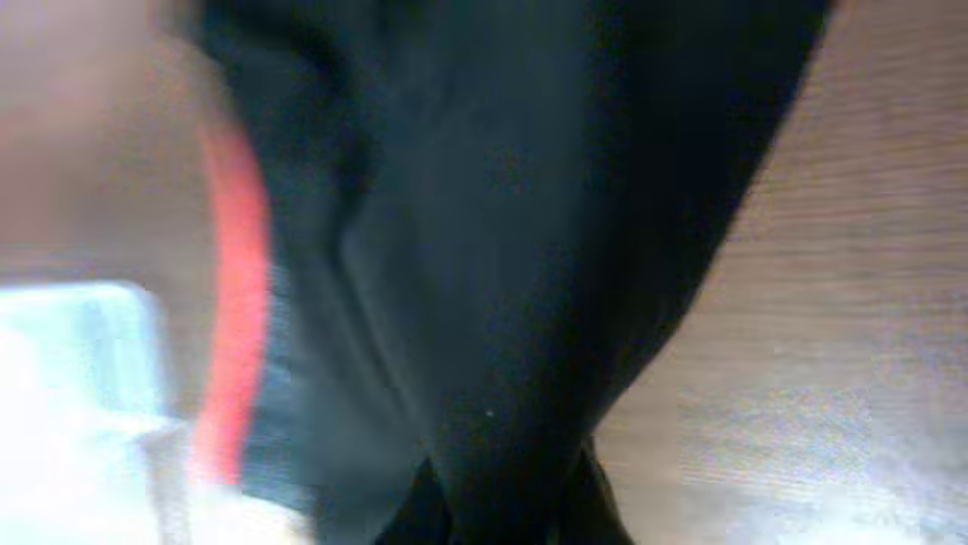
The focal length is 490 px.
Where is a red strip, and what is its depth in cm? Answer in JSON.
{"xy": [239, 212], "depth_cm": 20.1}
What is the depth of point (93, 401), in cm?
26.6
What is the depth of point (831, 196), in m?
0.12
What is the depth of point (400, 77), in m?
0.16
